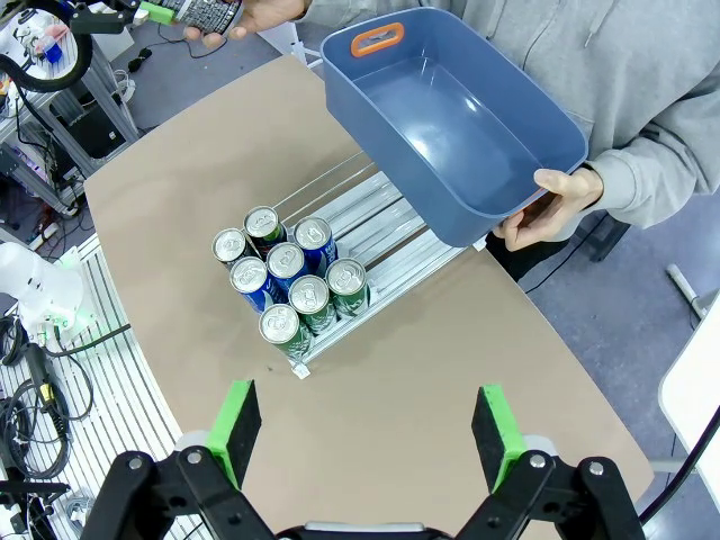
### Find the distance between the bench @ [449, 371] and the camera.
about 60.6 centimeters

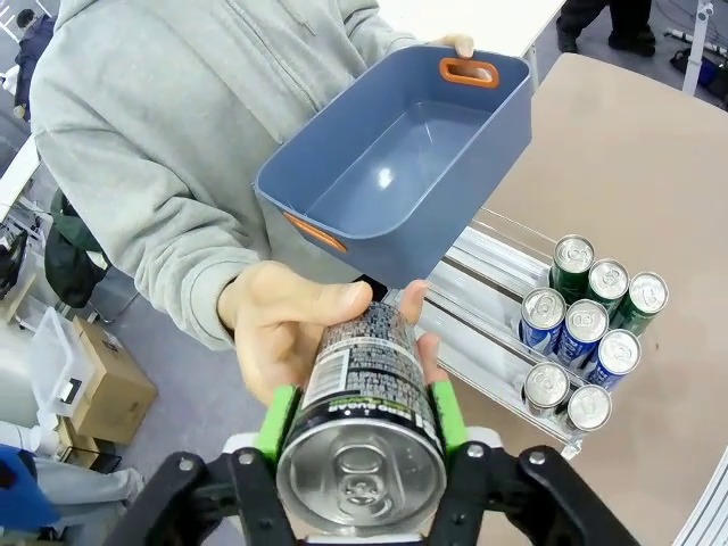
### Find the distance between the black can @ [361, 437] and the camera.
about 10.8 centimeters

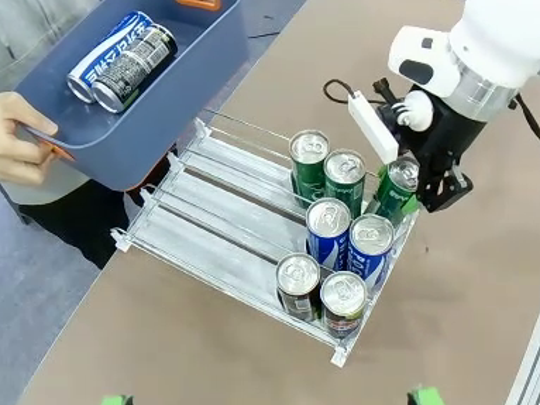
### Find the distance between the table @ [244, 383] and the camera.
about 63.1 centimeters

